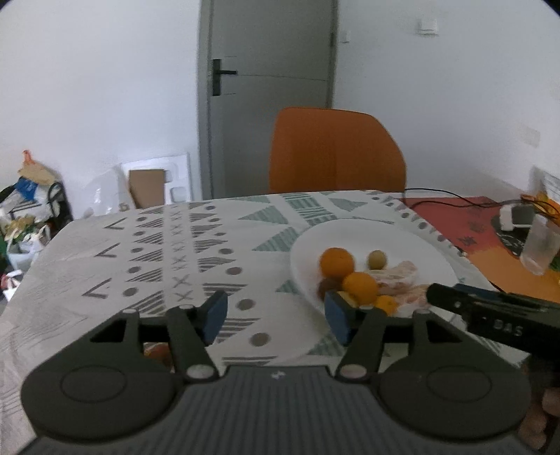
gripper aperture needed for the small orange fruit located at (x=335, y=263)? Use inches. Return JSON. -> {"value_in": 1.5}
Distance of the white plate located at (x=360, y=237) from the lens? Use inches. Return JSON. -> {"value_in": 13.6}
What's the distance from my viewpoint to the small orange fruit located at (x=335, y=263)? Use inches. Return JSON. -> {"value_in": 11.0}
